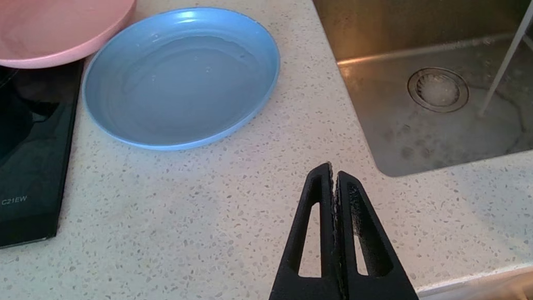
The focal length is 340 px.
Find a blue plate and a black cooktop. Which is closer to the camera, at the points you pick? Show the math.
Blue plate: pixel (181, 75), depth ~ 38.4 cm
Black cooktop: pixel (12, 170), depth ~ 33.8 cm
Compare the depths: 33.8 < 38.4
Closer to the camera: black cooktop
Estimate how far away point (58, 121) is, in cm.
36.2
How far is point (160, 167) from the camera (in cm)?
33.0
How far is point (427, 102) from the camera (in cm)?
64.6
